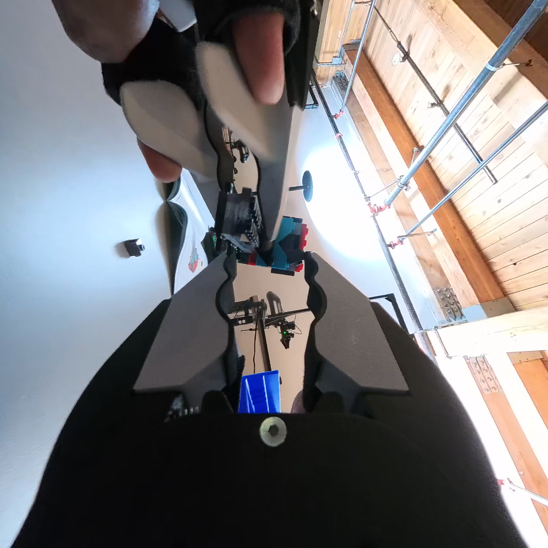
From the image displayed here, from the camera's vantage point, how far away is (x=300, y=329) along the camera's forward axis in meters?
2.726

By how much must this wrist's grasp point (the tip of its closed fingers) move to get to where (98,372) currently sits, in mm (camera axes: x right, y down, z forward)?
(-49, 43, -87)

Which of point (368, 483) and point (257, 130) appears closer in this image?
point (368, 483)

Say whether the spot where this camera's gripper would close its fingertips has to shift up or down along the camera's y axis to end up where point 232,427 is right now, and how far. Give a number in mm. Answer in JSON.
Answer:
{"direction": "down", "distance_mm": 49}

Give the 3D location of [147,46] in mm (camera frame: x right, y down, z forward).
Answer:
(-51, -92, 94)

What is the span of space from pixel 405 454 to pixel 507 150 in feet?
10.625

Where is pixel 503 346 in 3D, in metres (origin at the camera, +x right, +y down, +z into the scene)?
(1.820, 0.573, 1.822)

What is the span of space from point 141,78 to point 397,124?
165.72 inches

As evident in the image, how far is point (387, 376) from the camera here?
67 millimetres

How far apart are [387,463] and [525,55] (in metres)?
3.150

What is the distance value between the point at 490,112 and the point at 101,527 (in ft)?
11.381

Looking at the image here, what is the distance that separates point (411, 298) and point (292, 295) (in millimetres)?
1526

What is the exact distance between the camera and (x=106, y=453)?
0.163 ft

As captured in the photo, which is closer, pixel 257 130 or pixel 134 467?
pixel 134 467

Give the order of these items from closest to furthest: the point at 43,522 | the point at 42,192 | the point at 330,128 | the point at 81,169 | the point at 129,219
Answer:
the point at 43,522 < the point at 42,192 < the point at 81,169 < the point at 129,219 < the point at 330,128

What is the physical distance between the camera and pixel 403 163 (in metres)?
3.061

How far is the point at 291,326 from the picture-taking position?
2.031 metres

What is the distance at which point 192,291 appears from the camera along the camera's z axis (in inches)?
3.81

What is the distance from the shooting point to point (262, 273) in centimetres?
300.7

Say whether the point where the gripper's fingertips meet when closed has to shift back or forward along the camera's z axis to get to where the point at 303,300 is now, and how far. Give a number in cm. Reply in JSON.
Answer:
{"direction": "forward", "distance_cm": 275.3}

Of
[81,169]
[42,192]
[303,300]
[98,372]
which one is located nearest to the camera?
[98,372]

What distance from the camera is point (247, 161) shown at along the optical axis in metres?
3.633

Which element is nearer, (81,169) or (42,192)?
(42,192)

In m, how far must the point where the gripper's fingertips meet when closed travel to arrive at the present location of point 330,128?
4.626

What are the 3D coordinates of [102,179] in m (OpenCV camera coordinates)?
(-0.107, -0.059, 0.143)

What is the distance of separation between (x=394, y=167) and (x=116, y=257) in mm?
3866

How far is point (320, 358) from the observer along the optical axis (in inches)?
2.80
